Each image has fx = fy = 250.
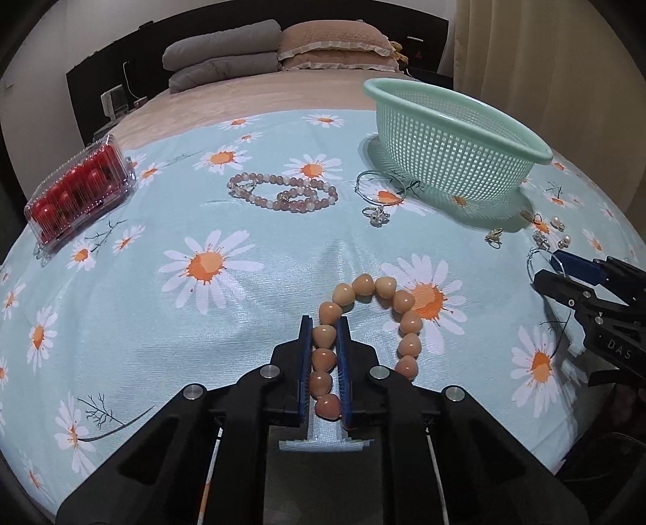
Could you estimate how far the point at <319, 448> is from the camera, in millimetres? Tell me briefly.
Maybe 87 mm.
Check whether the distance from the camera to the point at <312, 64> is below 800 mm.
nope
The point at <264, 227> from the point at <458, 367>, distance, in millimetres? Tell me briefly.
Estimated: 147 mm.
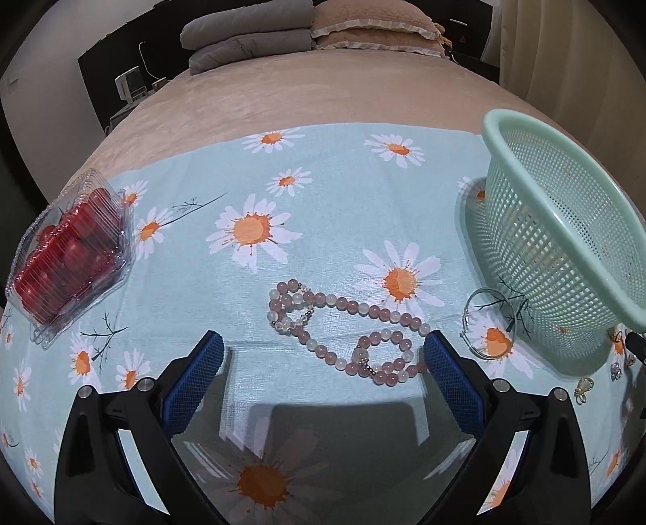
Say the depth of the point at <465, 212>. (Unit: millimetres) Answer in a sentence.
The camera is 172 mm from the point at <465, 212>.
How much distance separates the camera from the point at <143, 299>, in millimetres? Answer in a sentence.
It's roughly 143 mm from the lens.
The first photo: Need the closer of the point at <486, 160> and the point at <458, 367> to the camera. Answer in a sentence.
That would be the point at <458, 367>.
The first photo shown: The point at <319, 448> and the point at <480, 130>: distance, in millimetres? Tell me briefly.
Roughly 205 mm.
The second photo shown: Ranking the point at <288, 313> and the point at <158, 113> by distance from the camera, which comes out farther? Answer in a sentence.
The point at <158, 113> is the more distant one.
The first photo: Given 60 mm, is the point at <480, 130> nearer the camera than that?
nope
